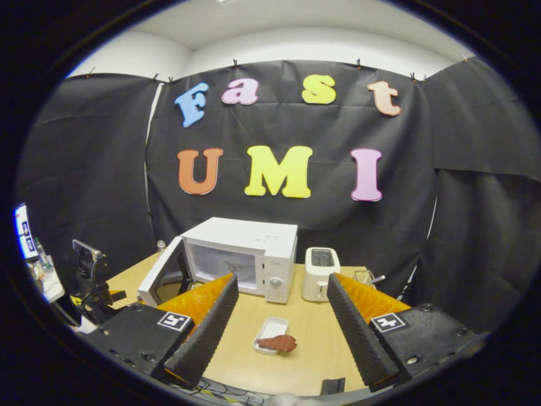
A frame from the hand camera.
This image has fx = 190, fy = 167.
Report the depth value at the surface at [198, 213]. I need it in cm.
109.8 cm
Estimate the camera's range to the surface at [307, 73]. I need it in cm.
83.8 cm
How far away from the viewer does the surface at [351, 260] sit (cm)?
94.4 cm
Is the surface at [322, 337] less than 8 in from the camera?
no
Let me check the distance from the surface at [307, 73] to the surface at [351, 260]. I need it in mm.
1340 mm
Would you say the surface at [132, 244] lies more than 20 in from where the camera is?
yes
